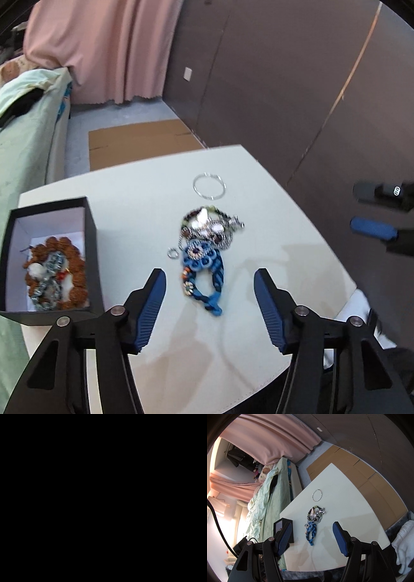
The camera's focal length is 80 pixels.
**Question:** Figure out whether the spot at pixel 267,452 or the floor cardboard near 356,468 is nearer the camera.
**Answer:** The floor cardboard near 356,468

**Question:** Looking at this photo, what's the depth of the table near 343,504 (centimeters)?
**Answer:** 22.5 centimetres

**Question:** The spot at pixel 330,494 or the spot at pixel 311,440, which one's closer?
**Answer:** The spot at pixel 330,494

**Question:** From the camera, how far is the spot at pixel 329,536 (centimeters)?
**Answer:** 22.3 centimetres

